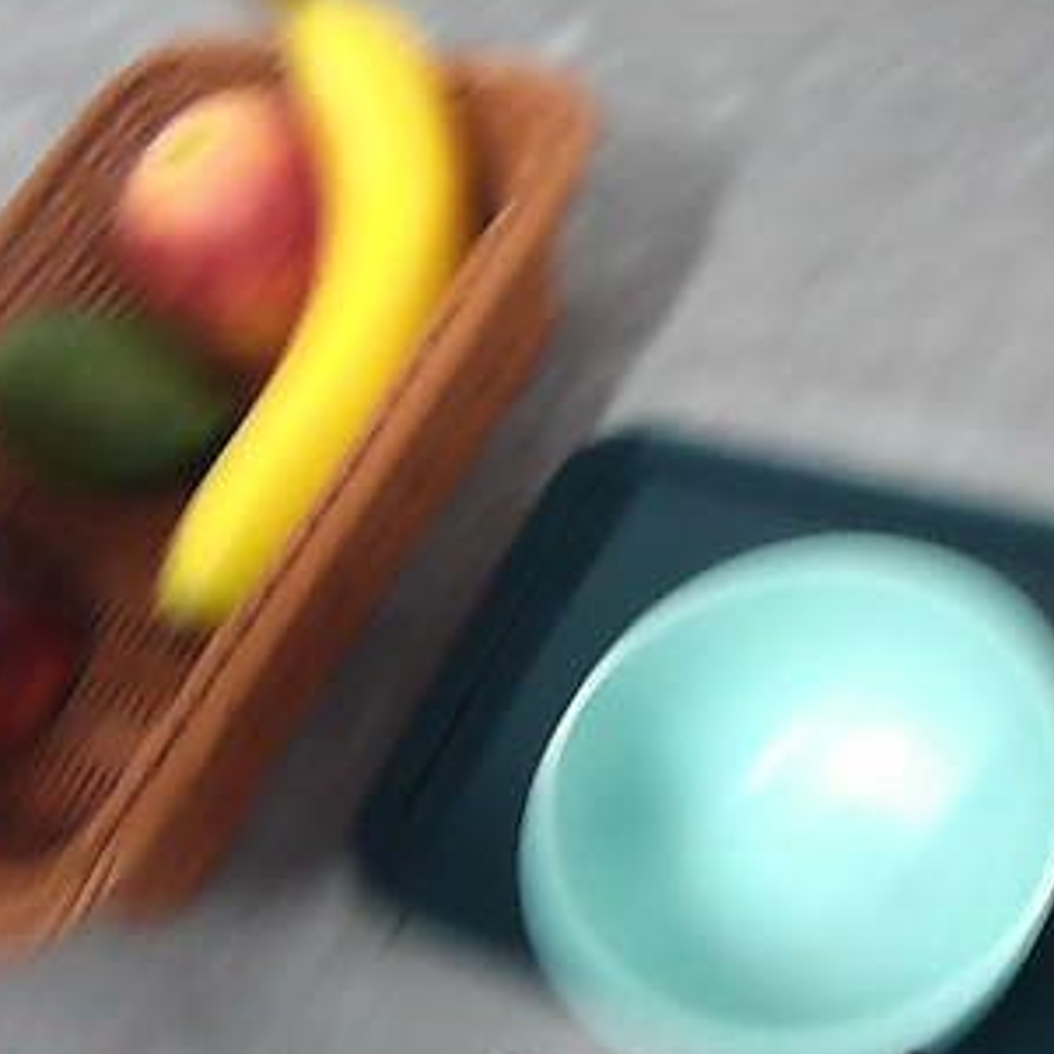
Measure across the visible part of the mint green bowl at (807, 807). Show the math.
Physical size ≈ 11.8 cm
Edge pixels: (558, 730), (1053, 895)
Apparent size = √((1053 − 558)² + (895 − 730)²) = 522 px
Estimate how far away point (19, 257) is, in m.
0.514
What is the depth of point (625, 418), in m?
0.487
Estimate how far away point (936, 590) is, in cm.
35.7
